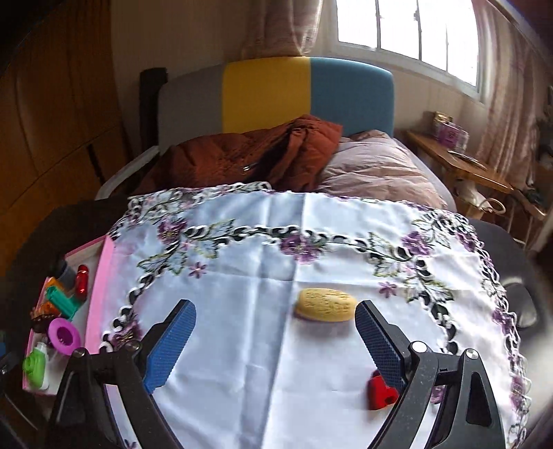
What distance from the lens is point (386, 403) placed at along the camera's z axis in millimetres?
140

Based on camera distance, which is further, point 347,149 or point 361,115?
point 361,115

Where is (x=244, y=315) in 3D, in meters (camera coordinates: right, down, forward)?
(-0.036, 0.087, 0.239)

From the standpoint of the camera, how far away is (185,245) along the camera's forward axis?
32.3 cm

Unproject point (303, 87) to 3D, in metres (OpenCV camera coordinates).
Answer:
(0.116, -0.627, 0.690)

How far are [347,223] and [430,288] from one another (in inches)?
7.09

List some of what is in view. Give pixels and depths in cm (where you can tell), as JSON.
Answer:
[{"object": "rust jacket", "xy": [242, 155], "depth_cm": 64.0}, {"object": "white flowered cloth", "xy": [242, 276], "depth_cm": 28.0}, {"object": "wooden shelf", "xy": [460, 166]}]

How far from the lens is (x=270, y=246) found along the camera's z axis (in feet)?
1.05

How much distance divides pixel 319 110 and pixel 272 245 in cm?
70.2

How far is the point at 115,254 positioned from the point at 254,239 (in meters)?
0.27

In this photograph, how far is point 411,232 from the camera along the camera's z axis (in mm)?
334

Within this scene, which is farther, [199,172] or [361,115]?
[361,115]

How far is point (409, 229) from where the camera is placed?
340 mm

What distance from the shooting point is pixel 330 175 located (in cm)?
55.9

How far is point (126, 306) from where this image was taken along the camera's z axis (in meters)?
0.24

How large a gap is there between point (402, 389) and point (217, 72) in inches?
42.51

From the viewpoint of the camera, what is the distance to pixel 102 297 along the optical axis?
0.771 ft

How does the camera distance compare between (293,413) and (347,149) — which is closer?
(293,413)
